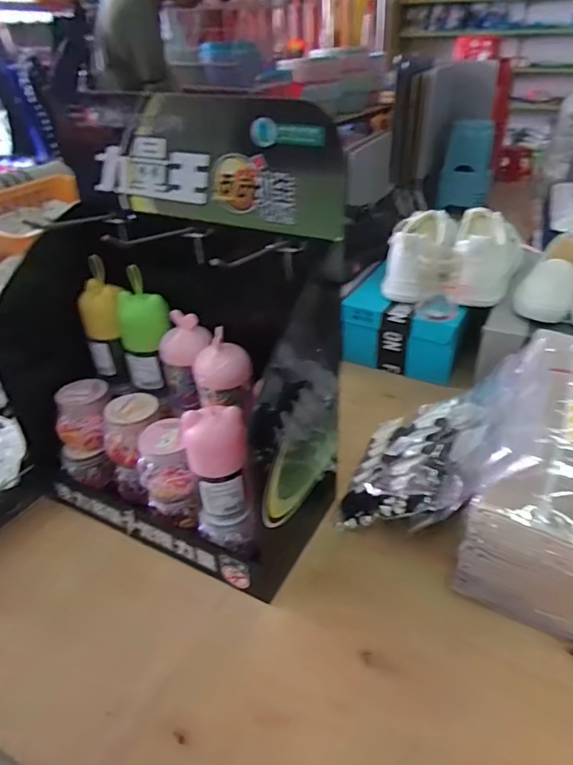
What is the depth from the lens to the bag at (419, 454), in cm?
55.0
